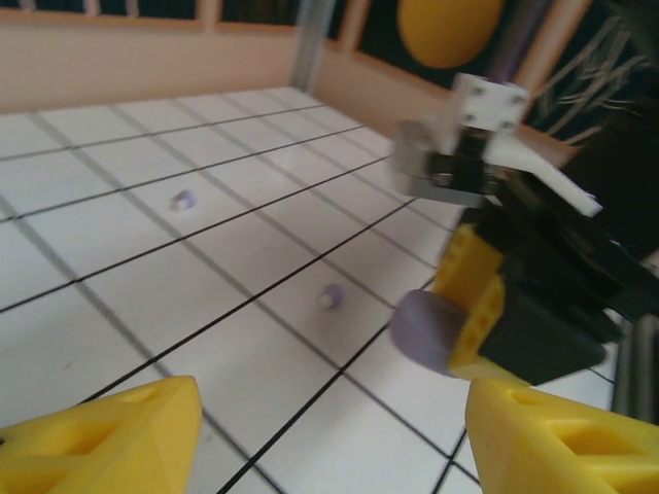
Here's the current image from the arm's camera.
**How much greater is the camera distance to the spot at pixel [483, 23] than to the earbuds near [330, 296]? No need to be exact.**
About 296 millimeters.

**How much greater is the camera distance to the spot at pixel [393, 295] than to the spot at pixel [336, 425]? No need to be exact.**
About 129 millimeters.

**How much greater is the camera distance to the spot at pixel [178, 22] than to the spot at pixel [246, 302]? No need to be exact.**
About 253 millimeters.

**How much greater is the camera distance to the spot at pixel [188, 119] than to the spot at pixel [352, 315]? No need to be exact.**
About 228 millimeters.

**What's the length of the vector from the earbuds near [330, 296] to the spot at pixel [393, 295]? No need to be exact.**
About 77 millimeters.

